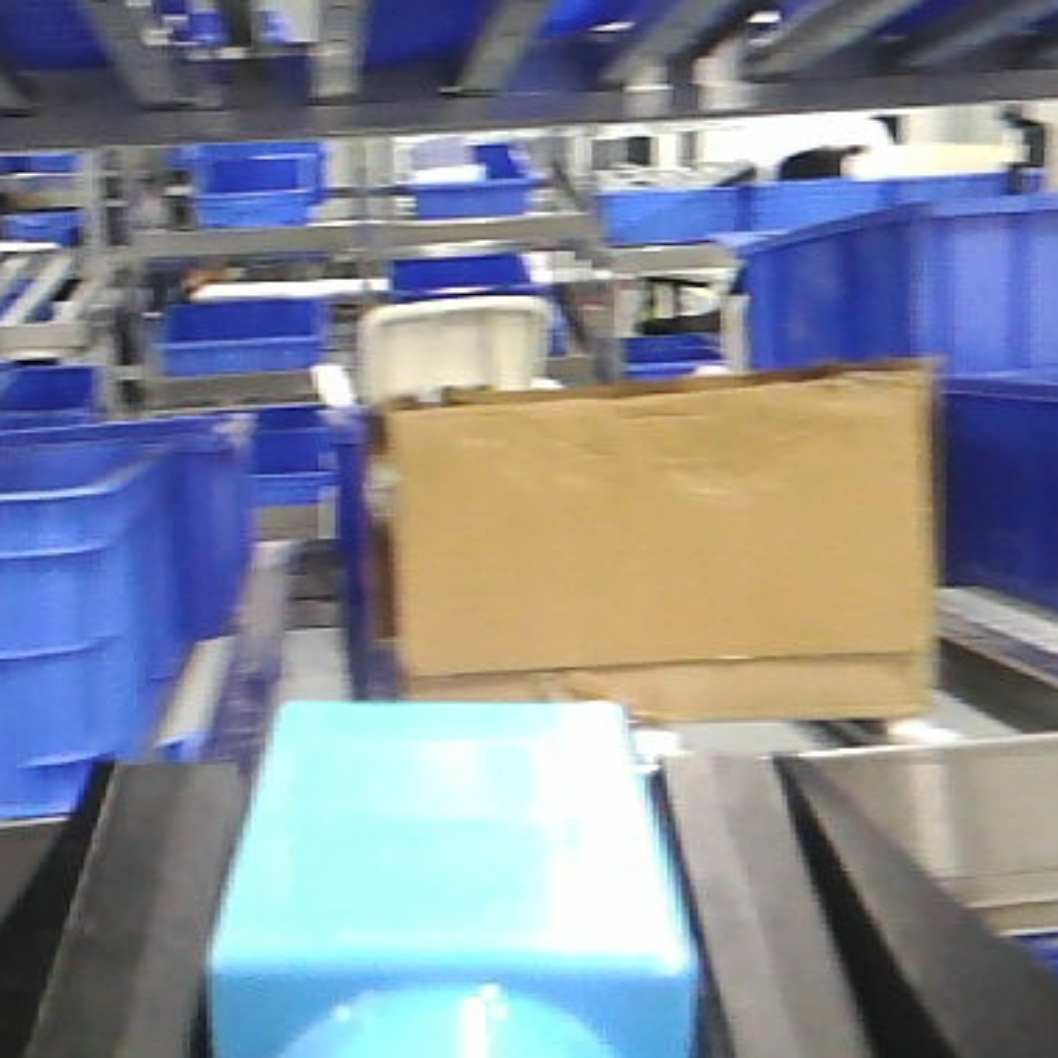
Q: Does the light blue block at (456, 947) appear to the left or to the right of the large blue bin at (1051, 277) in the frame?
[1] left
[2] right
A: [1] left
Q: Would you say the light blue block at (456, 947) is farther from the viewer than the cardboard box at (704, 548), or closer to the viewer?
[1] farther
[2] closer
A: [2] closer
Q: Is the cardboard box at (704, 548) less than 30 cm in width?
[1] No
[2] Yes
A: [2] Yes
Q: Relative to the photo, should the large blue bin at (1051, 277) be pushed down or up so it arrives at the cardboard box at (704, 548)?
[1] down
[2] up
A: [1] down
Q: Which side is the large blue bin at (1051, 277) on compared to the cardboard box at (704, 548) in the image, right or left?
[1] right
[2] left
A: [1] right
